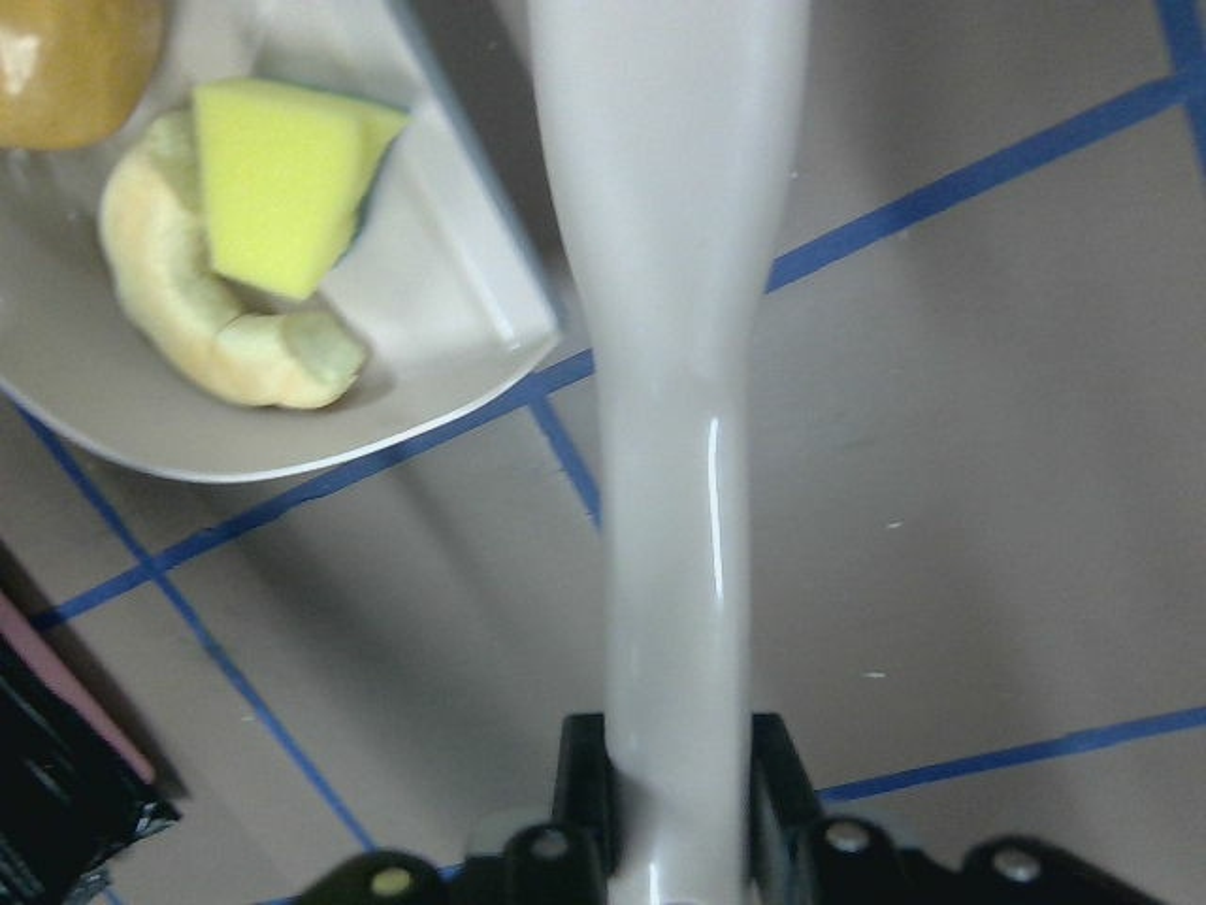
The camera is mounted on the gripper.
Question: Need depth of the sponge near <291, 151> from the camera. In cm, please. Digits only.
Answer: 27.9

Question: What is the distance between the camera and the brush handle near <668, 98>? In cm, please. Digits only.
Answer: 12.0

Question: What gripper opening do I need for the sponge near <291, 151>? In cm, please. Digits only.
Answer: 5.4

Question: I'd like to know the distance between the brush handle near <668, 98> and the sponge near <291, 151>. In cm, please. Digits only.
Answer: 19.9

